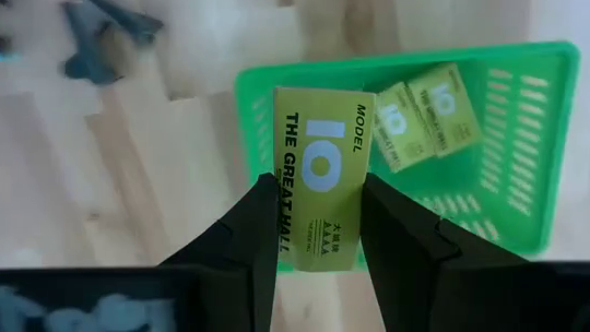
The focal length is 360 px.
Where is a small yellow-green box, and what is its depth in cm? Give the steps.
Pixel: (318, 206)
Edge pixels: (325, 89), (325, 271)
Size in the image = 271 - 89 = 182 px
Actual size: about 4.8 cm
Depth = focal length * actual size / size in the image = 360 * 4.8 / 182 = 9.5 cm
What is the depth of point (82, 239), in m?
0.25
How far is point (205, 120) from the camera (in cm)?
22.3
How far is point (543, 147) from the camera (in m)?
0.17
